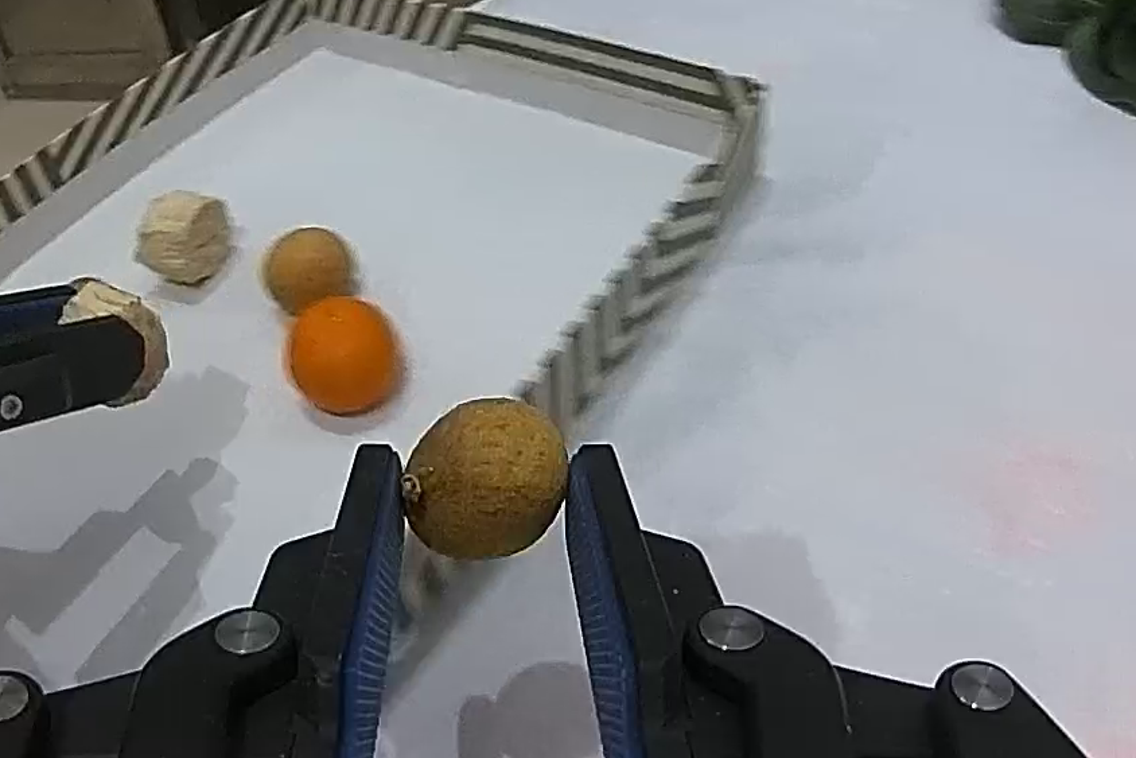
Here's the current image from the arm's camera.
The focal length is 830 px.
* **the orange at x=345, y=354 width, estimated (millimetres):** 31
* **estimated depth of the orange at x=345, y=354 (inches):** 8
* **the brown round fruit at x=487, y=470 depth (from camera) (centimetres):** 11
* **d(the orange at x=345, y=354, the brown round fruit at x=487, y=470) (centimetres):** 11
